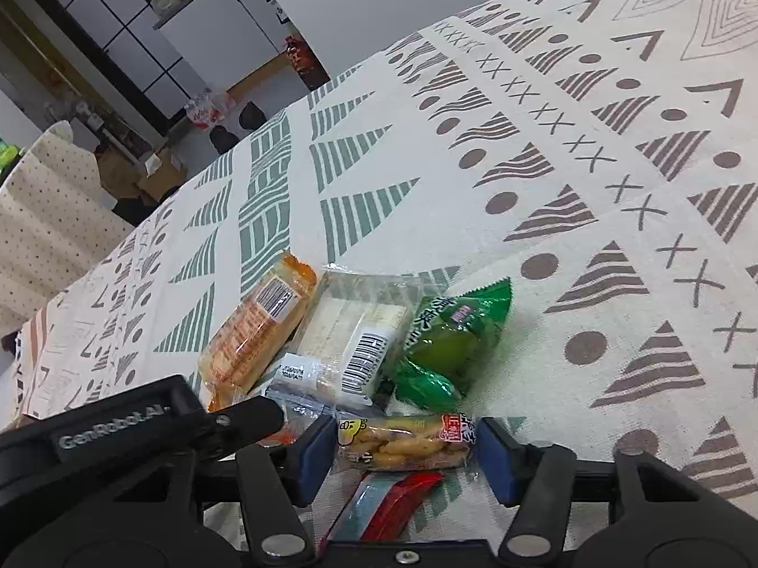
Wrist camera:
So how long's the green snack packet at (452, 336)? I'd guess 1.8 in.
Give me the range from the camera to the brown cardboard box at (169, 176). Close to 64.7 in.
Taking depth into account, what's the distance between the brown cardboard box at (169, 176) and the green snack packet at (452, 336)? They're about 78.4 in apart.
